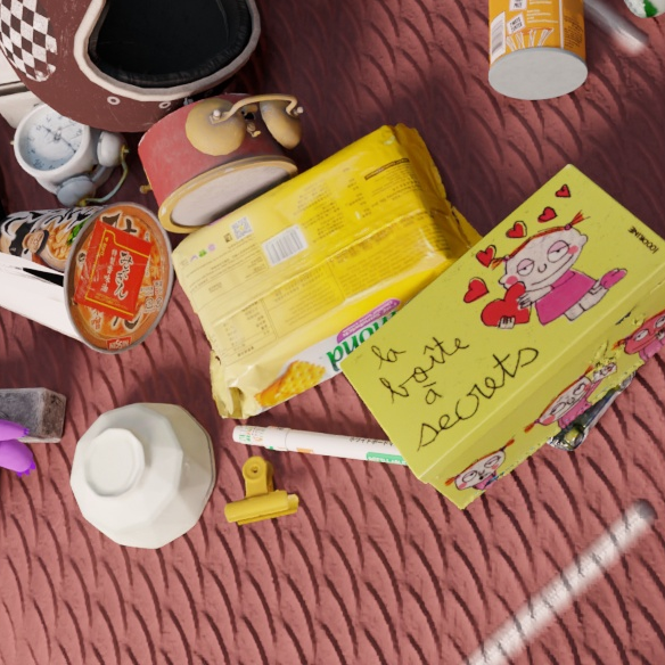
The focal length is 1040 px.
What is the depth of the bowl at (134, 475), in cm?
81.7
